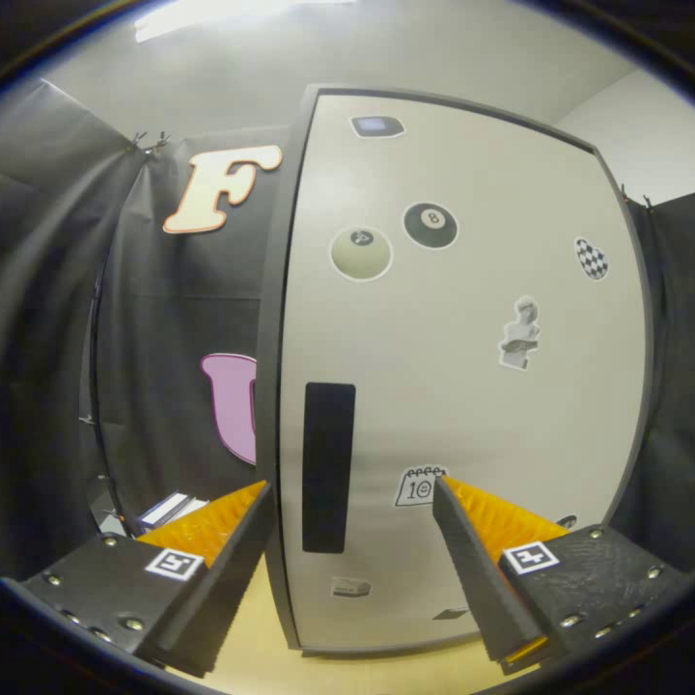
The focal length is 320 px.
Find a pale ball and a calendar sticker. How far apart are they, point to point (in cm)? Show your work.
Pale ball: at (361, 253), depth ≈ 21.8 cm
Calendar sticker: at (418, 486), depth ≈ 21.9 cm
Gap across the image ≈ 20.3 cm
Depth gap = 21.9 − 21.8 = 0.1 cm
Total distance = √(gap across the image² + depth gap²) = √(20.3² + 0.1²) = 20.3 cm
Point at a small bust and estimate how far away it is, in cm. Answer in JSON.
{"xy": [521, 333], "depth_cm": 23.0}
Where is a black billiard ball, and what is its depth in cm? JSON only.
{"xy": [431, 225], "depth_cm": 22.4}
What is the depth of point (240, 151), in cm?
67.5
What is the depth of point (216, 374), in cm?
68.2
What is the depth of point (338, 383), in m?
0.214
